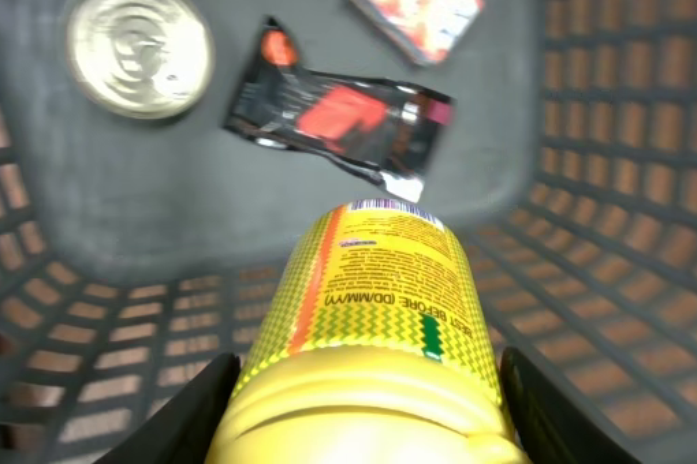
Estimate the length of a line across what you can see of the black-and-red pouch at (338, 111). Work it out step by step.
Physical size ≈ 13.9 cm
Edges: (243, 71), (432, 150)
Apparent size = sqrt((432 - 243)^2 + (150 - 71)^2) = 205 px
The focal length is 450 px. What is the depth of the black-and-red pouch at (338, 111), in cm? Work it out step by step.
Distance = focal length * physical size / apparent size = 450 * 13.9 / 205 = 30.5 cm
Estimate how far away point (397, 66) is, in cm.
31.2
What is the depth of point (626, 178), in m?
0.286
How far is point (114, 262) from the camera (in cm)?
29.8
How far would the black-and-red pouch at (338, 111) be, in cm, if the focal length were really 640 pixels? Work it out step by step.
Distance = focal length * physical size / apparent size = 640 * 13.9 / 205 = 43.4 cm
